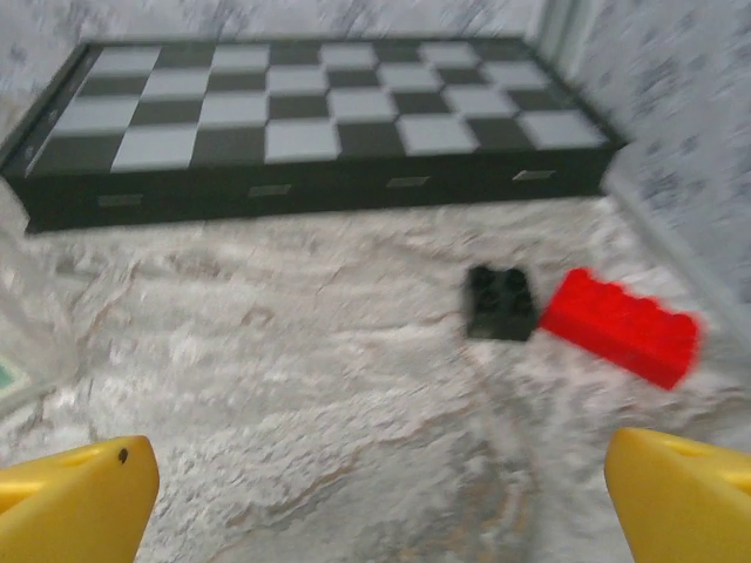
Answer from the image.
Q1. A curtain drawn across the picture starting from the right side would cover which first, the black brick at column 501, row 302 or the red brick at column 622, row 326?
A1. the red brick

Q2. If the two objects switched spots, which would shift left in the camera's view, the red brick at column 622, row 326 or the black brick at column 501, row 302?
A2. the red brick

